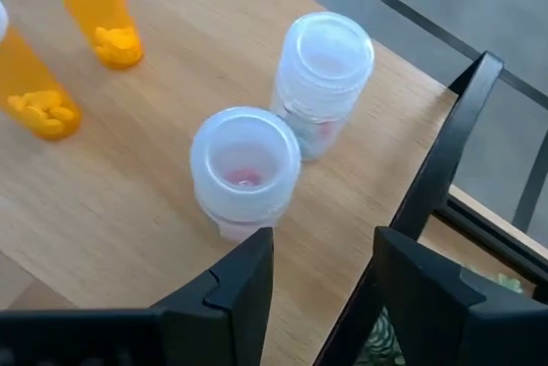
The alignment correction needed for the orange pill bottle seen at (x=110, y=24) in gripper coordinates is 9.0 centimetres to the left and 7.0 centimetres up.
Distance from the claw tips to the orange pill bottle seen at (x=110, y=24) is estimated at 12.7 centimetres.
